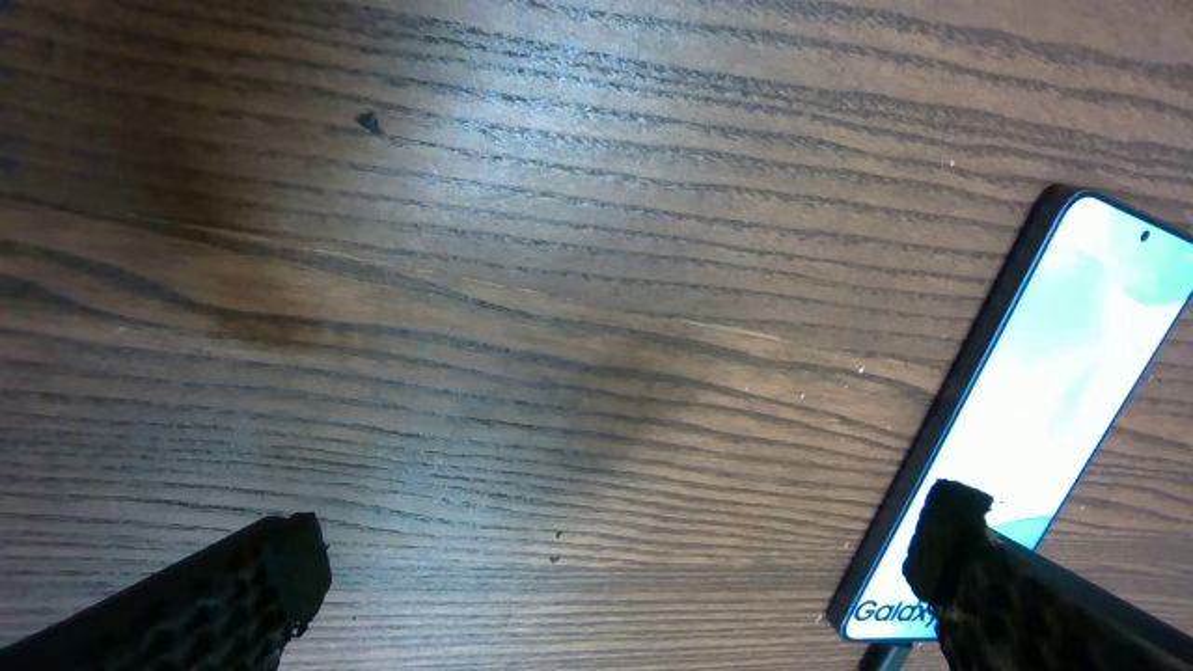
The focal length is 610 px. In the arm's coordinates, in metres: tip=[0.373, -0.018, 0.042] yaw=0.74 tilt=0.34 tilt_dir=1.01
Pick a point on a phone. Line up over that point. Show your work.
Phone: pixel (1087, 299)
Where the gripper would land: (524, 408)
Gap right in the image ≈ 0.167 m
Gap up in the image ≈ 0.014 m
Image right, in the arm's axes = (cos(yaw), sin(yaw)) = (cos(0.74), sin(0.74)) = (0.738, 0.674)
Image up, in the arm's axes = (-sin(yaw), cos(yaw)) = (-0.674, 0.738)
Move = gap right * image right + gap up * image up = 0.167 * (0.738, 0.674) + 0.014 * (-0.674, 0.738) = (0.114, 0.123) m
Goal = tip + move = (0.373, -0.018) + (0.114, 0.123) = (0.487, 0.105) m
Distance to move = sqrt(0.114^2 + 0.123^2) = 0.168 m
Already lined up (within 0.02 m)? 0.168 >= 0.02, so no
